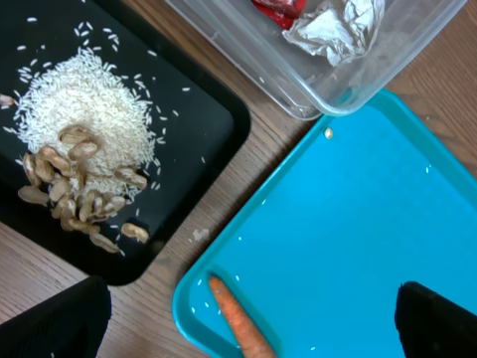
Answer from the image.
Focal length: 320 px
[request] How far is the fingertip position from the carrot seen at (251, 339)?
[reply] 24.1 centimetres
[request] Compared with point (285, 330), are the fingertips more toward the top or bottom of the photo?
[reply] top
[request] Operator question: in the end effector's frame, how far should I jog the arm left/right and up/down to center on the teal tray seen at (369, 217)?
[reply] right 11.6 centimetres; down 10.5 centimetres
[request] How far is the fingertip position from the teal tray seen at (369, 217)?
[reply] 26.0 centimetres
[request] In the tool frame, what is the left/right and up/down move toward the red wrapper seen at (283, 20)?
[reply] right 2.5 centimetres; up 7.4 centimetres
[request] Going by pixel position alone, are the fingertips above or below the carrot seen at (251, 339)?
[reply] above
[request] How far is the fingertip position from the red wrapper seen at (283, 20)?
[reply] 24.6 centimetres
